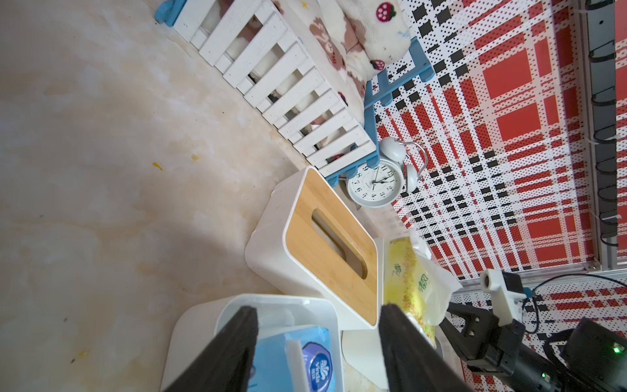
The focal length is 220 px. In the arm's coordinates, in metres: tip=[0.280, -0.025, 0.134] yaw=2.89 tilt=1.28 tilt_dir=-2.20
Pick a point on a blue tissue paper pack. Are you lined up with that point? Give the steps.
Blue tissue paper pack: pixel (275, 372)
Spot straight below the gripper: (181, 337)
Gap right in the picture ≈ 0.035 m
Gap up in the picture ≈ -0.019 m
Picture right, in the arm's axes = (cos(yaw), sin(yaw)) = (cos(2.89), sin(2.89)) = (-0.969, 0.249)
Picture up, in the arm's axes = (-sin(yaw), cos(yaw)) = (-0.249, -0.969)
Move = gap right · picture right + gap up · picture up = 0.035 · (-0.969, 0.249) + (-0.019) · (-0.249, -0.969) = (-0.029, 0.027) m
New position = tip + move = (0.280, -0.025) + (-0.029, 0.027) = (0.251, 0.002) m
Distance to move = √((-0.029)² + 0.027²) = 0.040 m
Lined up (within 0.02 m)? 0.040 ≥ 0.02, so no
